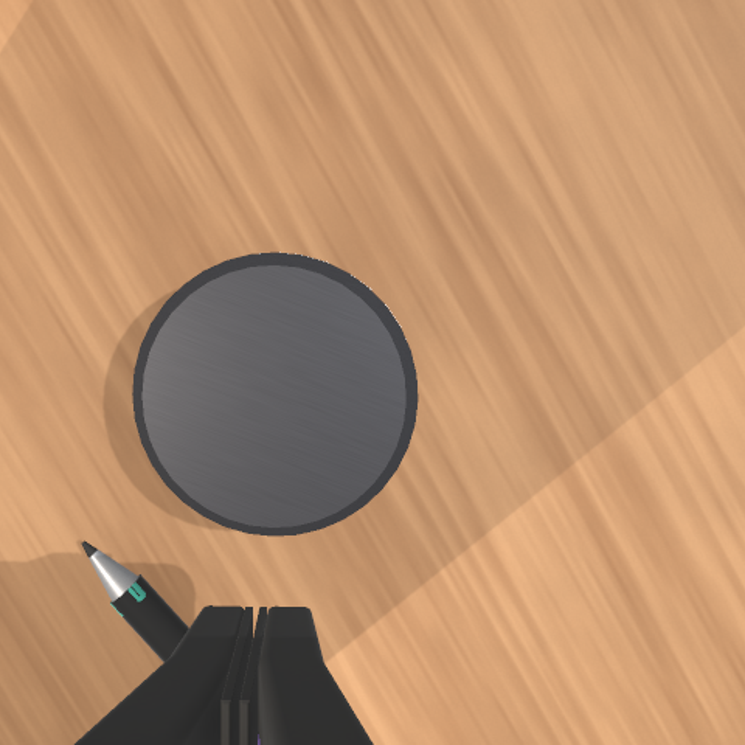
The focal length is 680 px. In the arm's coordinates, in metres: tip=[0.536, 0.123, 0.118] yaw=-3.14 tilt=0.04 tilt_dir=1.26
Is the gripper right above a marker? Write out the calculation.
Marker: at (138, 604)
Spot straight below the gripper: (284, 504)
Offset right in the picture ≈ -0.050 m
Offset up in the picture ≈ -0.042 m
Picture right, in the arm's axes = (cos(yaw), sin(yaw)) = (cos(-3.14), sin(-3.14)) = (-1.000, -0.002)
Picture up, in the arm's axes = (-sin(yaw), cos(yaw)) = (0.002, -1.000)
Move = offset right * picture right + offset up * picture up = -0.050 * (-1.000, -0.002) + (-0.042) * (0.002, -1.000) = (0.050, 0.042) m
Target = tip + move = (0.536, 0.123) + (0.050, 0.042) = (0.586, 0.165) m
Distance to move = sqrt(0.050^2 + 0.042^2) = 0.065 m
Lined up (within 0.02 m)? 0.065 >= 0.02, so no
